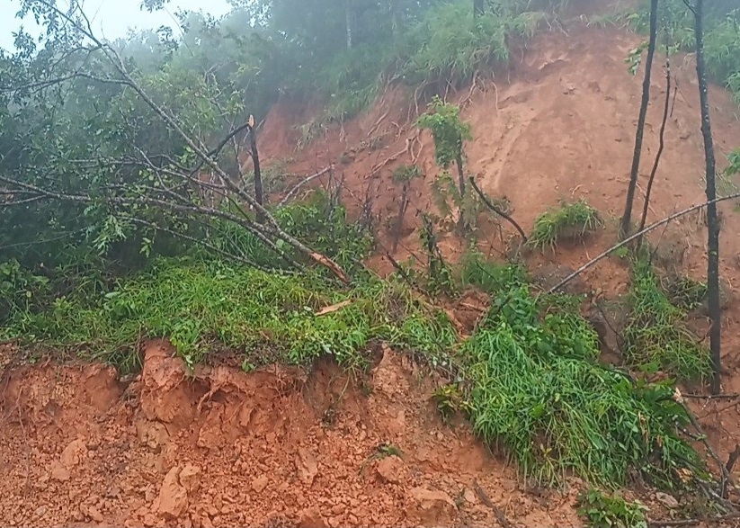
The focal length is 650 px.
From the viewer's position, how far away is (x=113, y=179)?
606 centimetres

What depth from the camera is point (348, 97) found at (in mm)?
10617

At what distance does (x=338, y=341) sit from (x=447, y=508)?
4.20 feet

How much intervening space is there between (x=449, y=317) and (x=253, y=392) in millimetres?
1716

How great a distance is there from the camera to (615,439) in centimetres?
422

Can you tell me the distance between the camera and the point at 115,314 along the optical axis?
482 centimetres

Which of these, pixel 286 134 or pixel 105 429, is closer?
pixel 105 429

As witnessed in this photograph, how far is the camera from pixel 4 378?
4445 mm

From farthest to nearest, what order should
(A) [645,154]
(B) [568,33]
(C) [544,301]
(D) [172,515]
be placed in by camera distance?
(B) [568,33] > (A) [645,154] > (C) [544,301] > (D) [172,515]

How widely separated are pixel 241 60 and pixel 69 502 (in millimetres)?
9286

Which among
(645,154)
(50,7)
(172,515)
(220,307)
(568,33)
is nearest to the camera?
(172,515)

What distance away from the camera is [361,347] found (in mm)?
4457

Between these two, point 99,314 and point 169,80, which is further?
point 169,80

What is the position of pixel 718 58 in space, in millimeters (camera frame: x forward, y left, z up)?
(8469, -4580, 2703)

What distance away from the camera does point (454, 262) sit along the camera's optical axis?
673 centimetres

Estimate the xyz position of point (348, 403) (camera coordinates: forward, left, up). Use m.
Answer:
(4.26, 0.14, -0.92)

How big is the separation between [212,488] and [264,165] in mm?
6961

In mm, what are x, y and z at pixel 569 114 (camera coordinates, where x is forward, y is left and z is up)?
(8656, -2678, 2003)

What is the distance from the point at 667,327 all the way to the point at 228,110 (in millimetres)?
6055

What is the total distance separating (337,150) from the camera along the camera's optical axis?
9.98 meters

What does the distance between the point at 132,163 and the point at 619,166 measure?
555cm

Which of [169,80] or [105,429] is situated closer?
[105,429]

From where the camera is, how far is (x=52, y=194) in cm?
551
